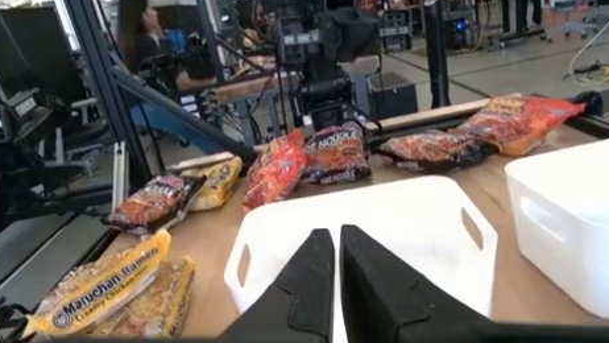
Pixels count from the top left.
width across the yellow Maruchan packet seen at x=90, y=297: 4.7 cm.
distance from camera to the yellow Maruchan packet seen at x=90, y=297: 36.6 cm.
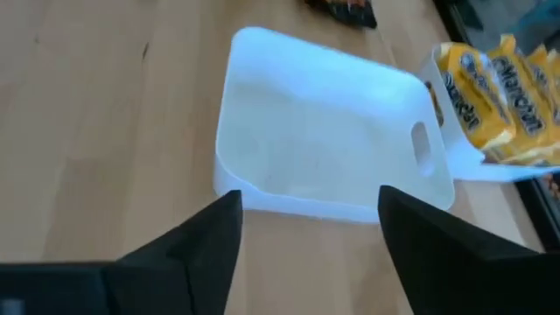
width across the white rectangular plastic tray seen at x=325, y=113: 20.9 cm.
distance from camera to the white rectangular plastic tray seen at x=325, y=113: 32.3 cm.
